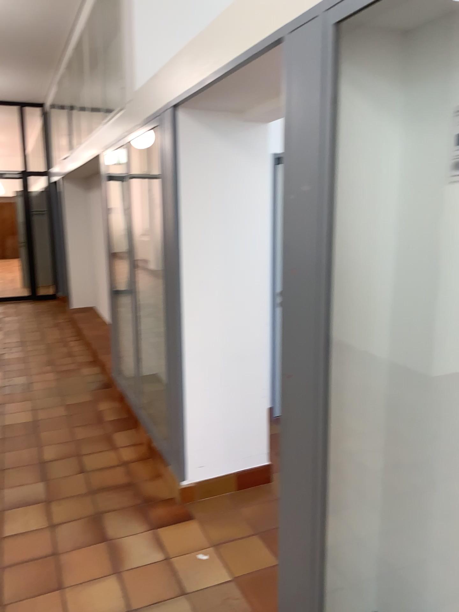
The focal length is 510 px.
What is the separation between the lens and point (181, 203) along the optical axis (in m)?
2.66

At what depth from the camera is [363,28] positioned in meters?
1.53

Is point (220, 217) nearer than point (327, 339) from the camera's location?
No

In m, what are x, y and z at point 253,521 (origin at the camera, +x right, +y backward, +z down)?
(0.13, -2.73, 1.19)

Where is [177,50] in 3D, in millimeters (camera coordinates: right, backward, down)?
(-317, -3121, -1528)

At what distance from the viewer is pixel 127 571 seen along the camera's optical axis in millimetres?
2334

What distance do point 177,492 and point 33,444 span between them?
127 centimetres

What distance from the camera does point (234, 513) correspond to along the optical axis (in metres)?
2.79

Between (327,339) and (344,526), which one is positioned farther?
(344,526)

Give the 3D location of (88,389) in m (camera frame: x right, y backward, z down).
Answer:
(-1.30, -4.72, 0.84)

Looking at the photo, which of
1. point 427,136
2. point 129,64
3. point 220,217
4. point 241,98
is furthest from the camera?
point 129,64

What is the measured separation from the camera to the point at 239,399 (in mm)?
2986

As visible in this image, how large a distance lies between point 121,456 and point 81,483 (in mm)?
387

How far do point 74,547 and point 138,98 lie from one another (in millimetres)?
2508

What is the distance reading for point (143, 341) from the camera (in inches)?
153

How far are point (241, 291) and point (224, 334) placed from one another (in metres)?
0.26

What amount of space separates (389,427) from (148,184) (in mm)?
3066

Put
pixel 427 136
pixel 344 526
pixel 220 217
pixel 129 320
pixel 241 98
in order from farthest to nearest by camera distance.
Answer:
pixel 129 320, pixel 220 217, pixel 241 98, pixel 344 526, pixel 427 136

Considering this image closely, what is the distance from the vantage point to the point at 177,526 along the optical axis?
2684mm

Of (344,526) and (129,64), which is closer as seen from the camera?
(344,526)

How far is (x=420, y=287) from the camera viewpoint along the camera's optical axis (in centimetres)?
162

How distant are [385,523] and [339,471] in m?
0.30

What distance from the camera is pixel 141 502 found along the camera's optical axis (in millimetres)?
2898
